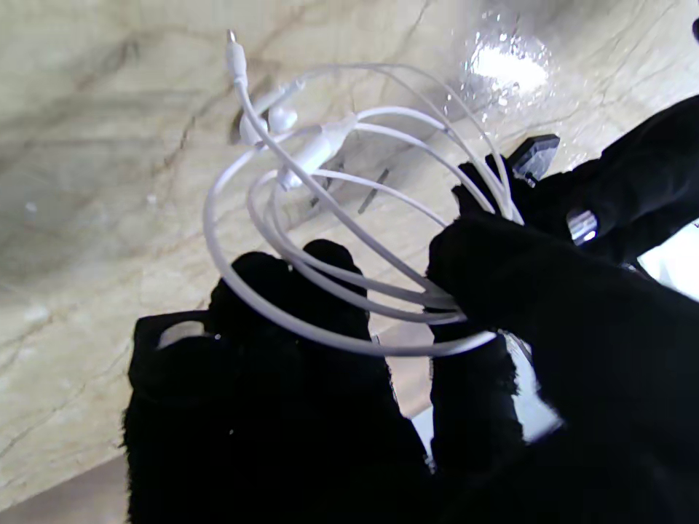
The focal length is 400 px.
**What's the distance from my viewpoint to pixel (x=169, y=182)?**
approximately 215 millimetres

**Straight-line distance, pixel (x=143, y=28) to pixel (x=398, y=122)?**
approximately 167 millimetres

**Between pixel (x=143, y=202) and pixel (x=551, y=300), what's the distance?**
approximately 210 millimetres

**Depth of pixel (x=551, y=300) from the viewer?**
approximately 67 millimetres

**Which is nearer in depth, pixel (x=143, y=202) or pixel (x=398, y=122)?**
pixel (x=143, y=202)

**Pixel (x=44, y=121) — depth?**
approximately 164 millimetres

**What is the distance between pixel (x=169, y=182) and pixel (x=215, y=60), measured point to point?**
approximately 69 millimetres

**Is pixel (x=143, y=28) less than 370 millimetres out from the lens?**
yes

